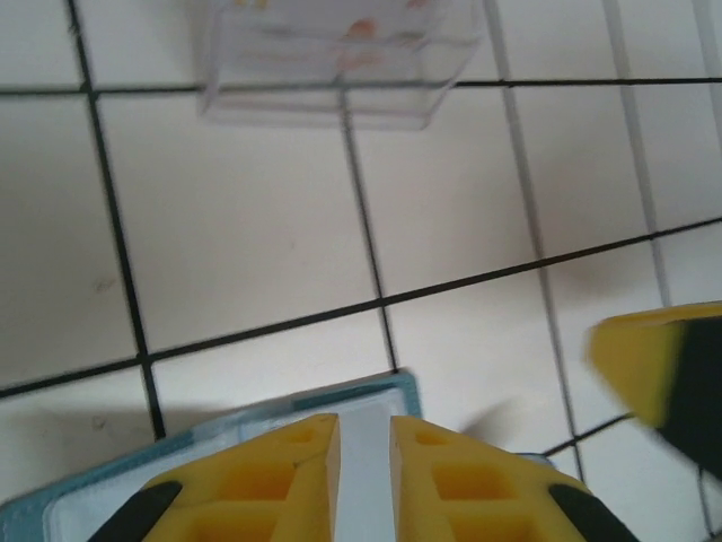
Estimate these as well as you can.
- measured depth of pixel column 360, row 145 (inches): 8.1
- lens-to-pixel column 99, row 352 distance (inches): 6.2
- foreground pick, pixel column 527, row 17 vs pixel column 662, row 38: pixel column 527, row 17
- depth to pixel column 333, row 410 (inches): 7.3
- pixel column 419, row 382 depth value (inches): 8.2
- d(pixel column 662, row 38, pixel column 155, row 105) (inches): 12.9
